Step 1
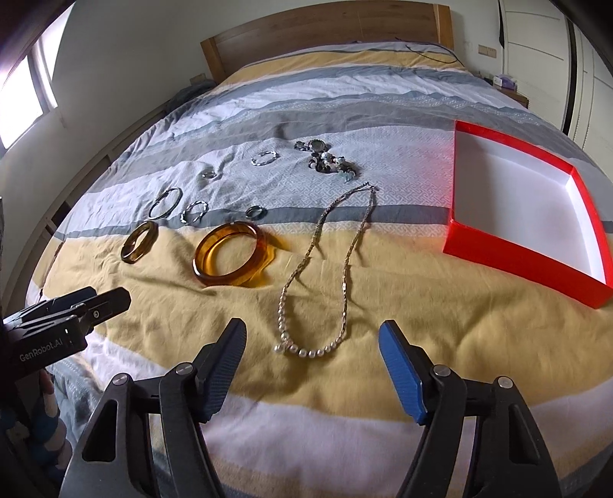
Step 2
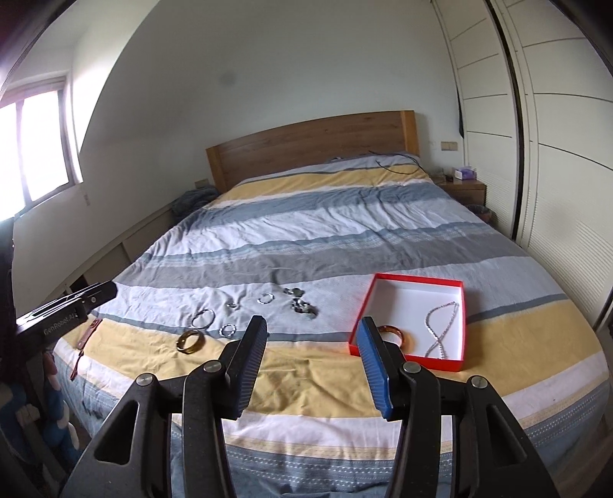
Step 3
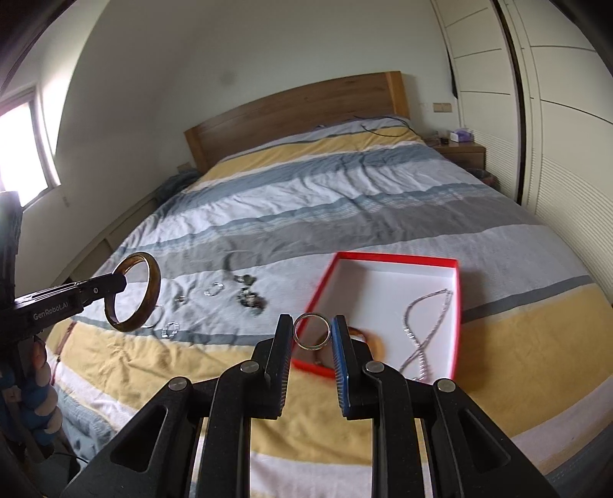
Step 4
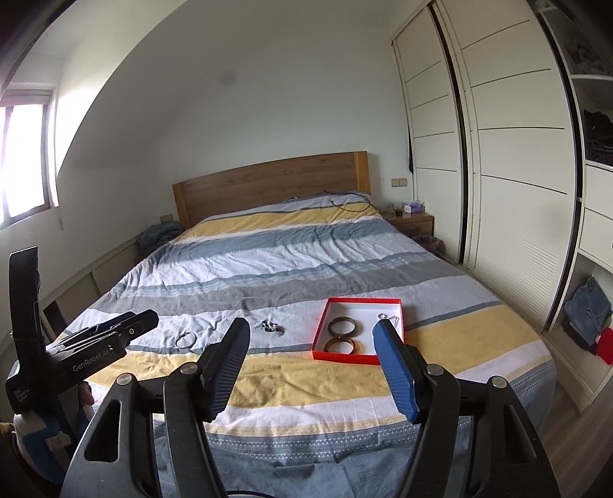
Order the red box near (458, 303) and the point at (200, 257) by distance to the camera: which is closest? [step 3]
red box near (458, 303)
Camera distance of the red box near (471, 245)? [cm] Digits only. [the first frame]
14.7
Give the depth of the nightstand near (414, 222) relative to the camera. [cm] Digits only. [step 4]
189.7
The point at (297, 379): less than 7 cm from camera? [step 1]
Nope.
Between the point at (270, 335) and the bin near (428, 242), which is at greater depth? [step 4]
bin near (428, 242)
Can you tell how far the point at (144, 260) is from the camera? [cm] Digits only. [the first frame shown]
24.5
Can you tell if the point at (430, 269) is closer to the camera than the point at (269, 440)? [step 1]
Nope.
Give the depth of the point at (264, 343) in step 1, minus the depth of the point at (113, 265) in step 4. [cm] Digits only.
-135.4
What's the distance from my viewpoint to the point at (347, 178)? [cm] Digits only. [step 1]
25.4
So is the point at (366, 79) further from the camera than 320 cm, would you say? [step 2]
Nope.
